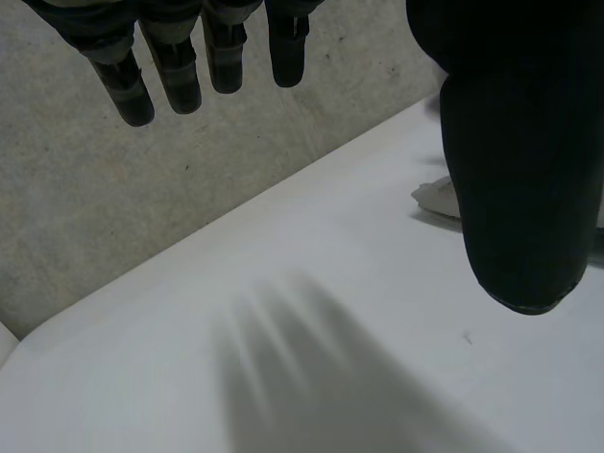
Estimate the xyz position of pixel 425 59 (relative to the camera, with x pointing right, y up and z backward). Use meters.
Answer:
(0.241, 0.326, -0.731)

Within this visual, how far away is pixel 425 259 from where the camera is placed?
0.257 metres

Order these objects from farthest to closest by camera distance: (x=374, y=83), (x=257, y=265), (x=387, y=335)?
(x=374, y=83), (x=257, y=265), (x=387, y=335)

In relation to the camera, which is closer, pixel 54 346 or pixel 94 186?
pixel 54 346

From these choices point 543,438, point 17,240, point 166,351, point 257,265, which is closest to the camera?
point 543,438

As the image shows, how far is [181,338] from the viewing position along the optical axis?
1.042ft

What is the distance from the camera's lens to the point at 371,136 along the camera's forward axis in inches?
25.98

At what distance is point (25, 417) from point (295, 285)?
10.53 inches

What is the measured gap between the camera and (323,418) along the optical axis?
0.182 metres

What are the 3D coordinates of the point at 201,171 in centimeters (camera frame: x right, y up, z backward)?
(-16.8, 9.2, -62.8)

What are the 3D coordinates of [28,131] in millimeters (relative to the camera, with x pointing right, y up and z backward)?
(-391, 135, -535)

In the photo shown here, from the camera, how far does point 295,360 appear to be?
0.747ft

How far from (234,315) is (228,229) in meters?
0.255

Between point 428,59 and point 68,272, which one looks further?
point 428,59

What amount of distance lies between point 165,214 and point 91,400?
0.366 metres

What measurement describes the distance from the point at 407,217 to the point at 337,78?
1.434 feet

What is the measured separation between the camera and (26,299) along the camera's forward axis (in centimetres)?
57.7

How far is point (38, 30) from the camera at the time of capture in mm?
516

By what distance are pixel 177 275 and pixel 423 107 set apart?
51.4 centimetres

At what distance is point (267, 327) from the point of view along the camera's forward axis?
10.74 inches

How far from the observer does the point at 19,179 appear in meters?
0.543

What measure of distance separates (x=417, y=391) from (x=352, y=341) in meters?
0.054

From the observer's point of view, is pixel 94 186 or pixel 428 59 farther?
pixel 428 59
